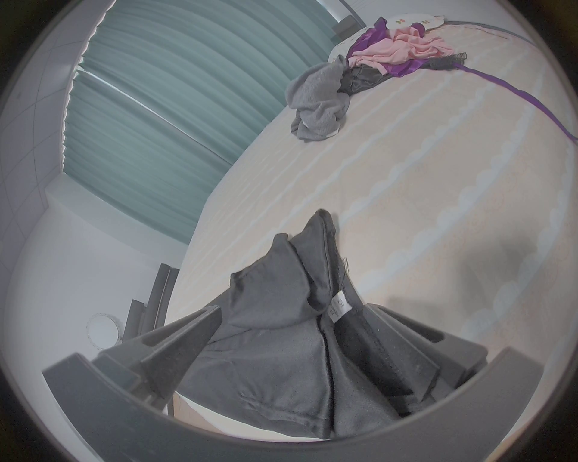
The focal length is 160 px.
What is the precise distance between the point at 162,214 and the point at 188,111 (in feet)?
4.79

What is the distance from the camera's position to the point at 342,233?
167 millimetres

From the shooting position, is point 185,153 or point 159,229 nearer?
point 185,153

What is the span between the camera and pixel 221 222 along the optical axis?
55.8cm

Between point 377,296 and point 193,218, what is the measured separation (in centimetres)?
239.3

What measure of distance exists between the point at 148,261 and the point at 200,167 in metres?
1.55

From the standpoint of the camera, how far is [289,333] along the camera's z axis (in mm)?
137

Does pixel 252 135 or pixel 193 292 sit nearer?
pixel 193 292

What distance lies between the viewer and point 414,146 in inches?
5.43

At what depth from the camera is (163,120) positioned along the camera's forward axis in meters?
1.04

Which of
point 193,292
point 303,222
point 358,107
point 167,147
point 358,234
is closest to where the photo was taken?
point 358,234

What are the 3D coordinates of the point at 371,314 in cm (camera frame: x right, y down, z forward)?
(5.0, 5.0, 8.1)

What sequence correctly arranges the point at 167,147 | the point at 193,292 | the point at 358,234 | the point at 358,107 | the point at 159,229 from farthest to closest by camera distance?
the point at 159,229 → the point at 167,147 → the point at 193,292 → the point at 358,107 → the point at 358,234

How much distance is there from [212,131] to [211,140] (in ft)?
0.31

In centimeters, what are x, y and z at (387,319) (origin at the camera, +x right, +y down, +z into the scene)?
(5.2, 4.6, 6.6)

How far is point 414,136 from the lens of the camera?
14.2 centimetres

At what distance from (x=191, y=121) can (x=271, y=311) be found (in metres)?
1.73

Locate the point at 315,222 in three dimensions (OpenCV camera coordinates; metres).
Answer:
(0.030, -0.010, 0.174)

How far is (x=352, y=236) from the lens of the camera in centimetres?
15.6

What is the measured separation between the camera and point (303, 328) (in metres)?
0.13

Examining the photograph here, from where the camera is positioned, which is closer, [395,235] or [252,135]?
[395,235]

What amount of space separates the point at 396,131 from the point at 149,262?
273.4 centimetres

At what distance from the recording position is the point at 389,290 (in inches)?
4.26
